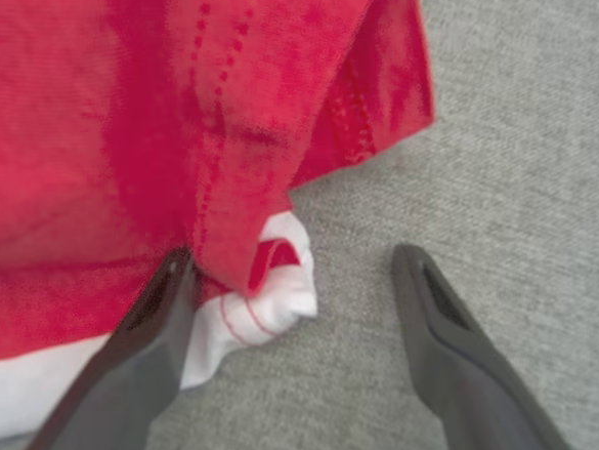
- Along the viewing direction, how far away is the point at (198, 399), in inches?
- About 3.5 inches.
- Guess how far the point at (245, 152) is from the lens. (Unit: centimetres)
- About 7.2 centimetres.
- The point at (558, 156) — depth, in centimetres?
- About 11.5 centimetres.
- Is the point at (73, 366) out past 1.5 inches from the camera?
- Yes.
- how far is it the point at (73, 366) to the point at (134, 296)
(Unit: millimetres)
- About 16 millimetres.
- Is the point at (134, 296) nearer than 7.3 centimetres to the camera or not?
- No.
